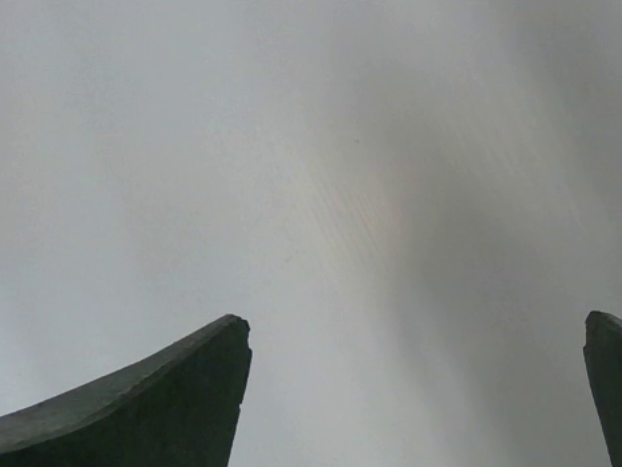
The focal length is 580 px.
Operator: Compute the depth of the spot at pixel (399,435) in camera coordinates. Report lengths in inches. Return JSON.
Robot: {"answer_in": 10.6}
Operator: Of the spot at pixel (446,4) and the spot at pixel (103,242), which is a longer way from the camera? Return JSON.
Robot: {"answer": "spot at pixel (103,242)"}
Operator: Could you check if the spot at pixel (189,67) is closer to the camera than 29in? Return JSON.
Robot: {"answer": true}
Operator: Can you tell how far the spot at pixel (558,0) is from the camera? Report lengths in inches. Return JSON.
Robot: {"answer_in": 7.8}
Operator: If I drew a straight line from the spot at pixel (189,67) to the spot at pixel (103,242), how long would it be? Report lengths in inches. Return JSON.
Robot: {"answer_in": 5.8}
